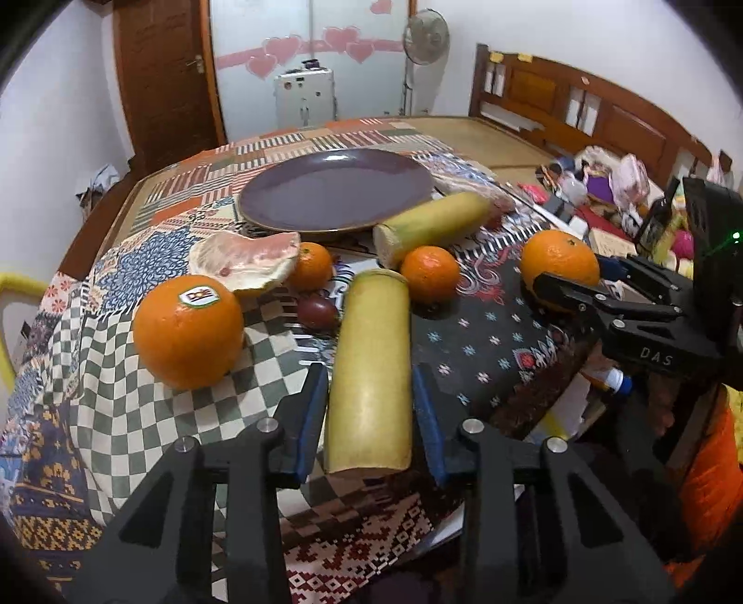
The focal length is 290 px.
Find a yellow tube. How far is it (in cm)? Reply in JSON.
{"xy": [370, 405], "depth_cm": 9.6}
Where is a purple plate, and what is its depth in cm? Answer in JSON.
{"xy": [344, 189], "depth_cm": 28.0}
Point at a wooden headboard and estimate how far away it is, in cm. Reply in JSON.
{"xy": [579, 109], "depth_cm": 82.9}
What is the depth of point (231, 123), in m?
1.572
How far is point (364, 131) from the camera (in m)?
1.060
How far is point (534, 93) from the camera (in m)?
0.980
